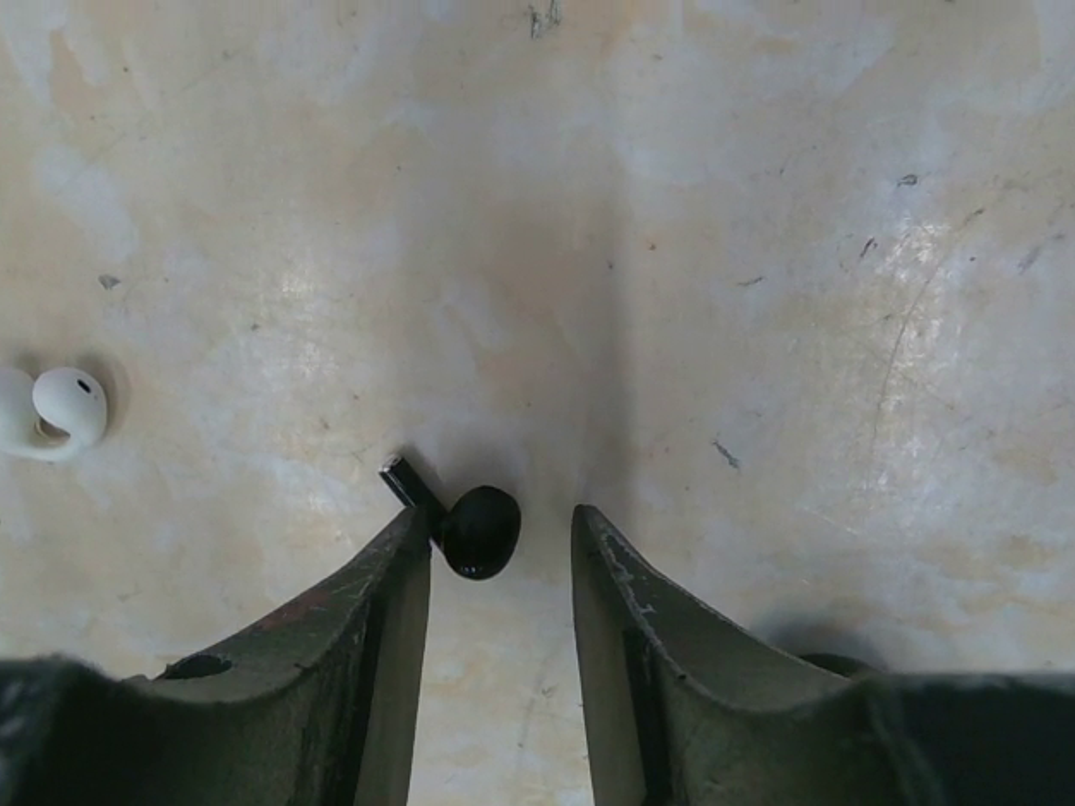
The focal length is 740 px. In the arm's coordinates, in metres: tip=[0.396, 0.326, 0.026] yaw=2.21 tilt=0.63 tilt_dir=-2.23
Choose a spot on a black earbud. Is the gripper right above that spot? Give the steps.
Black earbud: pixel (482, 534)
Spot straight below the gripper: (500, 518)
Gap right in the picture ≈ -0.002 m
Gap up in the picture ≈ -0.003 m
Picture right, in the arm's axes = (cos(yaw), sin(yaw)) = (cos(2.21), sin(2.21)) = (-0.597, 0.803)
Picture up, in the arm's axes = (-sin(yaw), cos(yaw)) = (-0.803, -0.597)
Move = gap right · picture right + gap up · picture up = -0.002 · (-0.597, 0.803) + (-0.003) · (-0.803, -0.597) = (0.004, 0.000) m
Target = tip + move = (0.396, 0.326) + (0.004, 0.000) = (0.400, 0.326) m
Distance to move = √(0.004² + 0.000²) = 0.004 m
Lined up (within 0.02 m)? 0.004 < 0.02, so yes
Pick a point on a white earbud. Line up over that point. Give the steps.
White earbud: pixel (35, 412)
Spot straight below the gripper: (500, 518)
Gap right in the picture ≈ -0.100 m
Gap up in the picture ≈ 0.017 m
Picture right, in the arm's axes = (cos(yaw), sin(yaw)) = (cos(2.21), sin(2.21)) = (-0.597, 0.803)
Picture up, in the arm's axes = (-sin(yaw), cos(yaw)) = (-0.803, -0.597)
Move = gap right · picture right + gap up · picture up = -0.100 · (-0.597, 0.803) + 0.017 · (-0.803, -0.597) = (0.046, -0.090) m
Target = tip + move = (0.396, 0.326) + (0.046, -0.090) = (0.442, 0.236) m
Distance to move = √(0.046² + (-0.090)²) = 0.101 m
Lined up before the move (within 0.02 m)? 0.101 ≥ 0.02, so no
